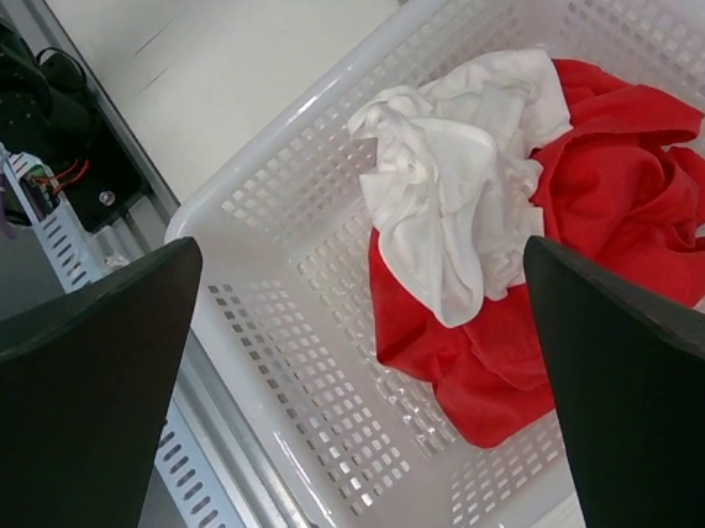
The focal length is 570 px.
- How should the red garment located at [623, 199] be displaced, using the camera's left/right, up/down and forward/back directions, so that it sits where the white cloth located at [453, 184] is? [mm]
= left 95 / up 8 / back 9
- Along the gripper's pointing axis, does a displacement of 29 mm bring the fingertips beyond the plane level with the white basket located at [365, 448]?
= Yes.
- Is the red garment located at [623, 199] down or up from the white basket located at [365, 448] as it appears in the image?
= up
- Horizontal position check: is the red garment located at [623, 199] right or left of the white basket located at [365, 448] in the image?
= right
